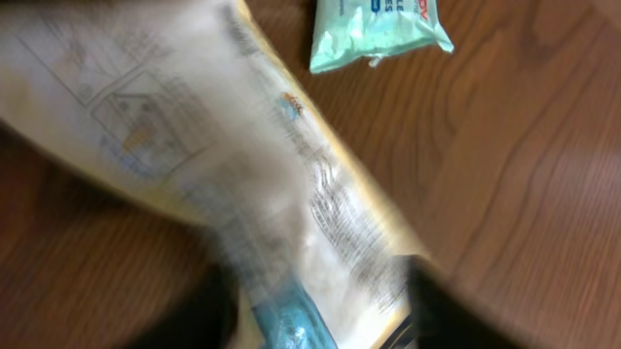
Q: Give the lateral move that would center the gripper on the packet near [370, 28]. Report lengths in cm.
A: right by 3.4 cm
Q: fingertips to the packet near [370, 28], forward component along the gripper's axis only in cm?
A: 12.1 cm
Q: vertical distance from gripper axis to the packet near [370, 28] (tool frame) in cm?
A: up by 7.2 cm
